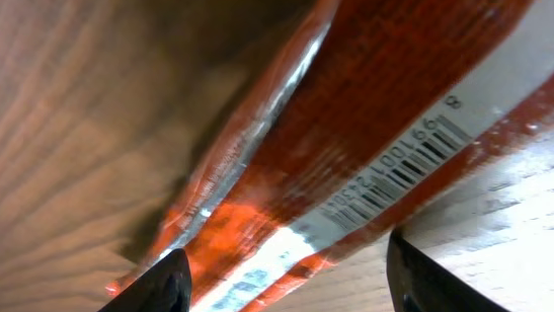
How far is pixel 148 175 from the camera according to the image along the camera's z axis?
0.356ft

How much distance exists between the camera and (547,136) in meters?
0.062

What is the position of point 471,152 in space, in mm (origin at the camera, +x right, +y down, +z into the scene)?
(41, -1, 68)

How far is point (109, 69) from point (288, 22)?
53 millimetres

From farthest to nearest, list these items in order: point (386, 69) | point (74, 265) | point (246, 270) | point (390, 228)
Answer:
point (74, 265)
point (246, 270)
point (390, 228)
point (386, 69)

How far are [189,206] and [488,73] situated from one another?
0.085 m

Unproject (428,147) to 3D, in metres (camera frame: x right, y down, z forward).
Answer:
(0.032, -0.002, 0.069)

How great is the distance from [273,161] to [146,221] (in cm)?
6.7

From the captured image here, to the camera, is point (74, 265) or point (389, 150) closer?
point (389, 150)

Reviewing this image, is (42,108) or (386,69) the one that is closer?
(386,69)

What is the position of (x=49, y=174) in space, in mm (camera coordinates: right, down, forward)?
(-87, 7, 126)

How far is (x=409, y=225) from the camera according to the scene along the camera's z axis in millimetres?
85

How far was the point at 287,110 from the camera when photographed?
7.5cm

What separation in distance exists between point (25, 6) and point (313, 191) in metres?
0.090

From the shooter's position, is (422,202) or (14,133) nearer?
(422,202)

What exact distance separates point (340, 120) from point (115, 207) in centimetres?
9.5

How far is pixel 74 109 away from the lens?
0.335 ft

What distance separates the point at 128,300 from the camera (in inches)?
2.56

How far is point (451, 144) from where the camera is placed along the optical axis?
6.8 cm

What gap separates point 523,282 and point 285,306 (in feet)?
0.257

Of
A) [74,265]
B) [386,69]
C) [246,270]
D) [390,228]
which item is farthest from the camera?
[74,265]

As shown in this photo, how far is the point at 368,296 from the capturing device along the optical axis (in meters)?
0.110

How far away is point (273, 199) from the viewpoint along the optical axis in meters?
0.089
